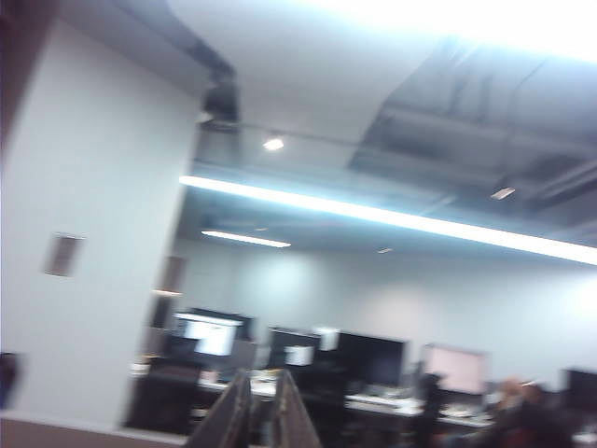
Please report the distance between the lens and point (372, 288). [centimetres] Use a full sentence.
Along the camera's viewing axis, point (372, 288) is 560.5 cm out.
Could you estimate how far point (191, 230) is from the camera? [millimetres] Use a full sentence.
The camera sees point (191, 230) at a depth of 5780 mm.
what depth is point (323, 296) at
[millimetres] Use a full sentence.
The depth of point (323, 296) is 5697 mm.
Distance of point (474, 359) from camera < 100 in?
No.
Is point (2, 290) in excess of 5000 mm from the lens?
No.
